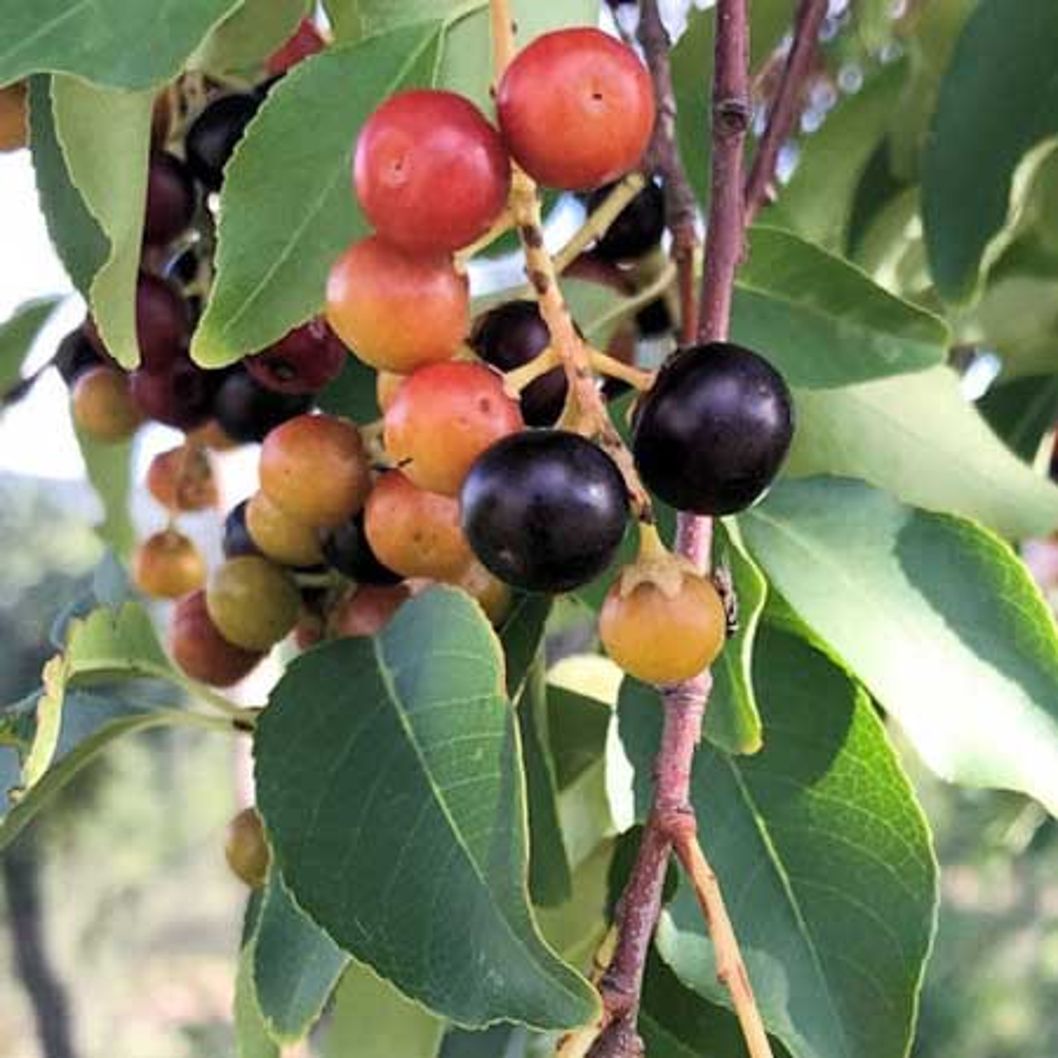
Give the depth of the red cherry @ (577,109) relative to the camera.
Options: 15.1 cm | 8.7 cm
-> 15.1 cm
For my lab report, what is the width of the green leaf @ (414,814)?
Options: 4.2 cm | 6.9 cm | 1.6 cm | 2.6 cm
-> 1.6 cm
Please estimate how far the ripe fruit @ (713,429) lies from the green leaf @ (414,814).
Options: 6.6 cm | 3.0 cm
-> 3.0 cm
